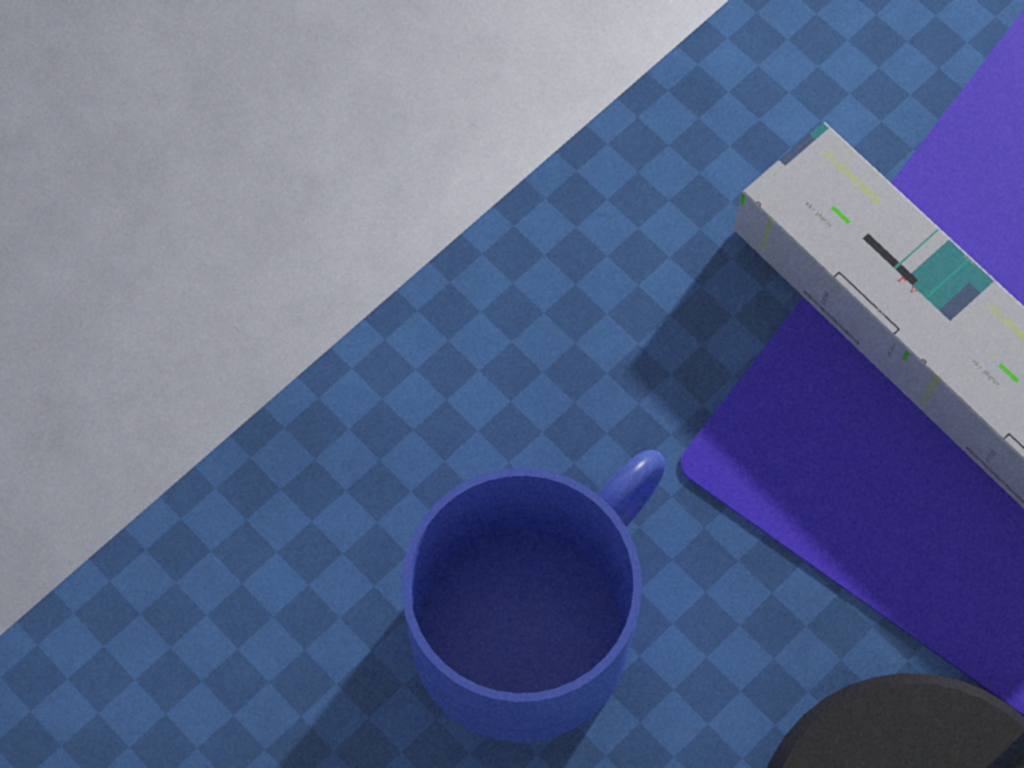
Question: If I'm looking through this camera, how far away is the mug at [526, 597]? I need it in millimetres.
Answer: About 821 millimetres.

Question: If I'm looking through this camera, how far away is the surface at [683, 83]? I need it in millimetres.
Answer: About 906 millimetres.

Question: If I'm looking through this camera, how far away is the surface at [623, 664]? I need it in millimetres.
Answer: About 788 millimetres.

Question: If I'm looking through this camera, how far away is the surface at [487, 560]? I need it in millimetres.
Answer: About 826 millimetres.

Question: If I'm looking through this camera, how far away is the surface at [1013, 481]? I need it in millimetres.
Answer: About 826 millimetres.

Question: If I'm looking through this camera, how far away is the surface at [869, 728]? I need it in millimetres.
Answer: About 789 millimetres.

